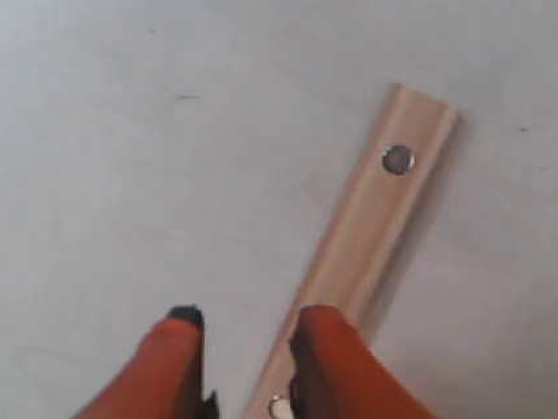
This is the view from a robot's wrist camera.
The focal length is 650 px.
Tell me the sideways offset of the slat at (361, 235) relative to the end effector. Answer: Right: 2.8cm.
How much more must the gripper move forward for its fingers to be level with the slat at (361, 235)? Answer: 5.0cm.
